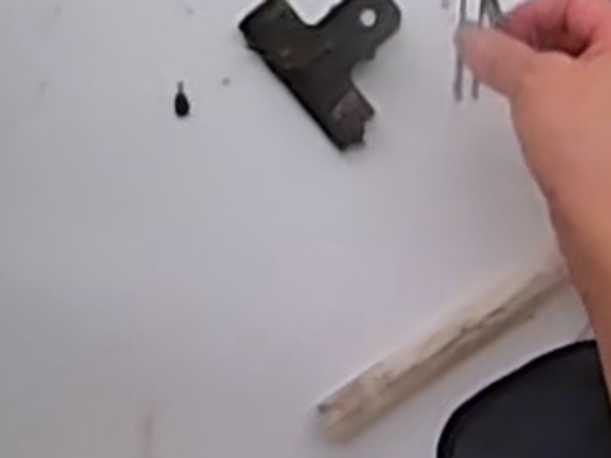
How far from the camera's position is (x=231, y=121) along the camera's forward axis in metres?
0.623

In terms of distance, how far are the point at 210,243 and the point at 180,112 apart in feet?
0.220

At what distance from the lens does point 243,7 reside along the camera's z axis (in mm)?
620

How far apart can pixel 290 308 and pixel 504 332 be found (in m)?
0.107

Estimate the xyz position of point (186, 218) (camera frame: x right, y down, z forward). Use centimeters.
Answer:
(-6.0, -0.5, 62.9)

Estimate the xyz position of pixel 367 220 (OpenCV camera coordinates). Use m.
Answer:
(0.032, -0.004, 0.626)

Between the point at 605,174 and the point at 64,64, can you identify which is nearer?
the point at 605,174

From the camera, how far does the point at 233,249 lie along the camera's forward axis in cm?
62.7

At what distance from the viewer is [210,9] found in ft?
2.037

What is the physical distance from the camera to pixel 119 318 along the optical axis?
0.634 metres

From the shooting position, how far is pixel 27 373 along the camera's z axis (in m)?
0.644

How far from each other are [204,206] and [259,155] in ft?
0.124

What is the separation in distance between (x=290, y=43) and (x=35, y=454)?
9.74 inches

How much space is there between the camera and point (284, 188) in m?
0.619

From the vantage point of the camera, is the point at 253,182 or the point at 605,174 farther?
the point at 253,182

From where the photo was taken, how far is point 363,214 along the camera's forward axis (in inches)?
24.60

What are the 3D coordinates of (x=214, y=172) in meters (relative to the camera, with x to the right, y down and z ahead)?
(-0.045, -0.029, 0.626)

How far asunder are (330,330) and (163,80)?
0.494 ft

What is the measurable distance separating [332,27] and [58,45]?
13.8 centimetres

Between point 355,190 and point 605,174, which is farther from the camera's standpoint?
point 355,190

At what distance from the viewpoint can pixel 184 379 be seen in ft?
2.065
